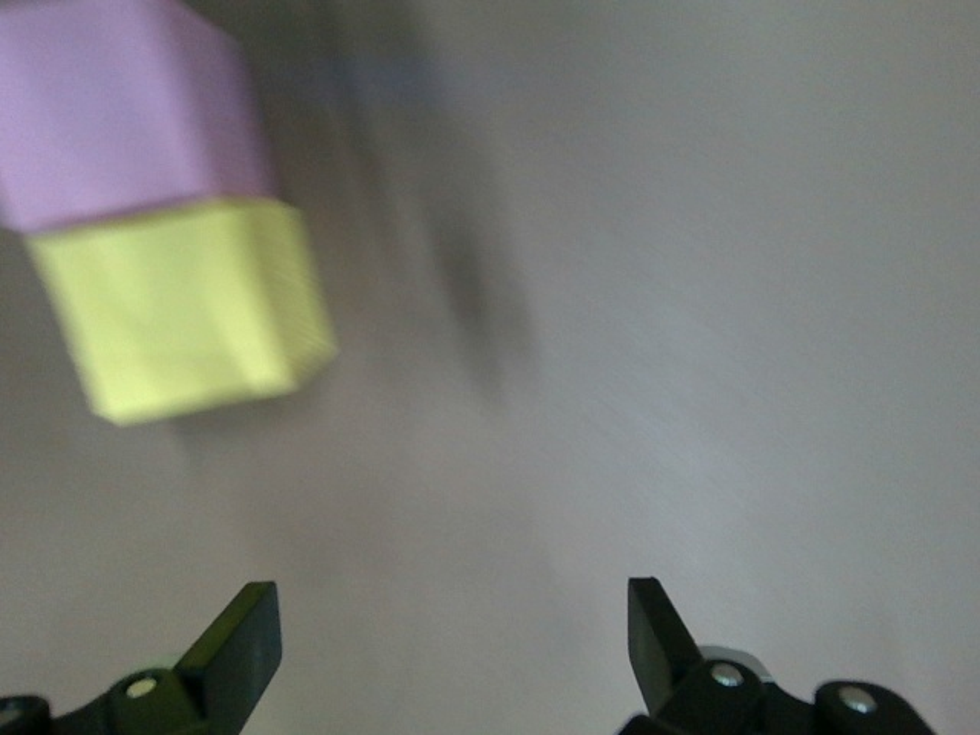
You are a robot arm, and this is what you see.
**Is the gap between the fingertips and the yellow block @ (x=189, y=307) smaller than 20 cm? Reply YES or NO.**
YES.

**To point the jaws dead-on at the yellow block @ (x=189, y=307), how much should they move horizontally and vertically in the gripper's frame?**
Left by 8.0 cm, up by 7.7 cm.

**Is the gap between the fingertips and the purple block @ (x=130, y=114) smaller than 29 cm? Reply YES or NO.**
YES.

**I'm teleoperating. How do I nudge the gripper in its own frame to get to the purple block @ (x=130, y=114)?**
Left by 9.4 cm, up by 13.2 cm, forward by 2.2 cm.

